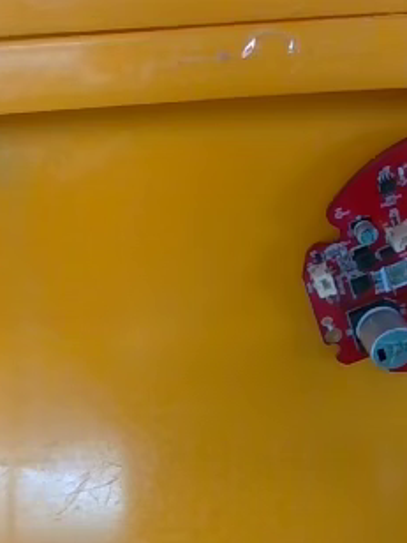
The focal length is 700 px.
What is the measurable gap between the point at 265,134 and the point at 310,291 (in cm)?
5.3

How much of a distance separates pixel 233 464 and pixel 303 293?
0.246ft

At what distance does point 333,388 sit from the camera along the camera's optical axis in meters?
0.260

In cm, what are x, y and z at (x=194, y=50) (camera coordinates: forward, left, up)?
(15.0, 0.2, 4.7)

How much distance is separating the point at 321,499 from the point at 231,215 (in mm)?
126

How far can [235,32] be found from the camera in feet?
0.494

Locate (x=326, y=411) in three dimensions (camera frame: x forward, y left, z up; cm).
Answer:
(26.3, -4.6, -5.3)

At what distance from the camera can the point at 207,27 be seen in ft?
0.491

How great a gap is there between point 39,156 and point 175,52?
0.081 m

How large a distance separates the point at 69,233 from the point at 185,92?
8.8cm

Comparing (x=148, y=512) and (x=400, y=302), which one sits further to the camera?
(x=148, y=512)

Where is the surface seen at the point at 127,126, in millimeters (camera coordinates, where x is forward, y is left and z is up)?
(217, 24, 45)

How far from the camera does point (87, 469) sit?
0.859ft

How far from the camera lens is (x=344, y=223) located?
0.732ft

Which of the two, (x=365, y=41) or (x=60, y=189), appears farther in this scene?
(x=60, y=189)

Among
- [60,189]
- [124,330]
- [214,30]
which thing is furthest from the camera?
[124,330]

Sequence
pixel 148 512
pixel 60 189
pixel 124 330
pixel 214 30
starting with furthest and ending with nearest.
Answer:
1. pixel 148 512
2. pixel 124 330
3. pixel 60 189
4. pixel 214 30

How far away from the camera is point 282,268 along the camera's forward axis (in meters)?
0.240

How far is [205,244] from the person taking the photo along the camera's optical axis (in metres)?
0.233

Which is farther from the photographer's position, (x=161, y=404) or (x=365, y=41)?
(x=161, y=404)

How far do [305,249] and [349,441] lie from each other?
82 mm

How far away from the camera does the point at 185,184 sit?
225mm

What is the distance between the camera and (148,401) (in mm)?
253
